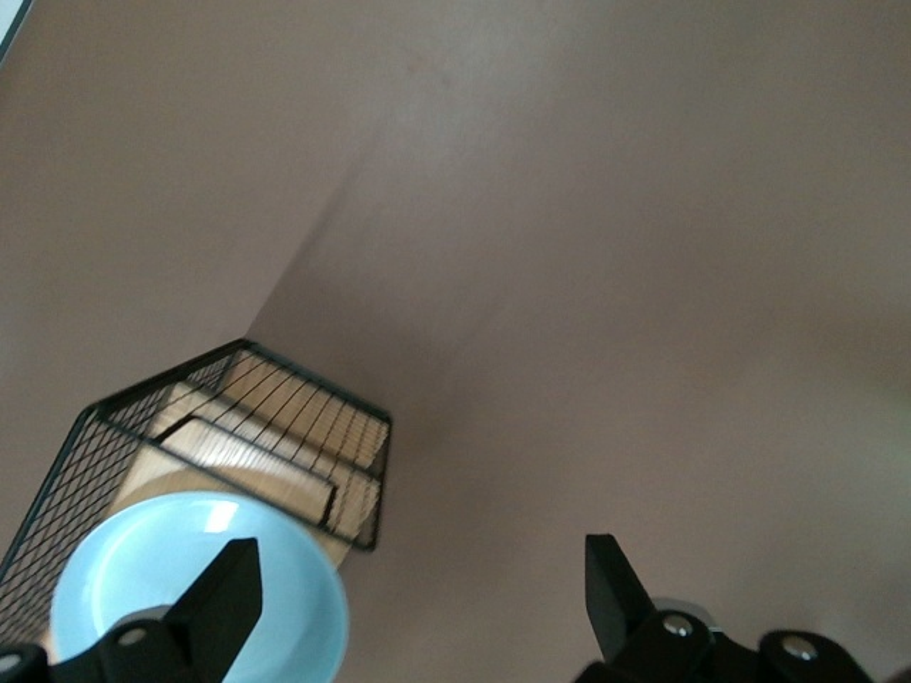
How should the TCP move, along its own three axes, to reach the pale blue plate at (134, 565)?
Move 145 millimetres left, 59 millimetres down and 95 millimetres forward.
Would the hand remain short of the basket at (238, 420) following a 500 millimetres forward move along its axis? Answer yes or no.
no
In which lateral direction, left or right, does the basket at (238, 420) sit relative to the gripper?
Left, judging by the image.
